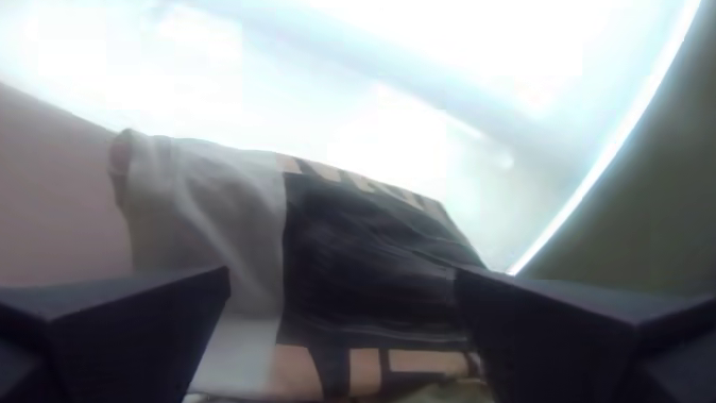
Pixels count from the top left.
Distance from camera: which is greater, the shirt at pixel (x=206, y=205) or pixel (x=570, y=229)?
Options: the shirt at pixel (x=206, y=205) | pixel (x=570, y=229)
pixel (x=570, y=229)
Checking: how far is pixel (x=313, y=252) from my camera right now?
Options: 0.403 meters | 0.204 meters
0.204 meters
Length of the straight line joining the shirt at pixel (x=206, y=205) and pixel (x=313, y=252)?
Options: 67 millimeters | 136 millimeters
67 millimeters
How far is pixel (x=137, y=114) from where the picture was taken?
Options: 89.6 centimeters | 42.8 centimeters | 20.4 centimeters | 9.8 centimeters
42.8 centimeters
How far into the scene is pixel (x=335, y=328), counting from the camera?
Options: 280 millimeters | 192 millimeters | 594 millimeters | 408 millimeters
192 millimeters
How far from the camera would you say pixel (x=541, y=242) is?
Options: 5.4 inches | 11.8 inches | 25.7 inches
25.7 inches
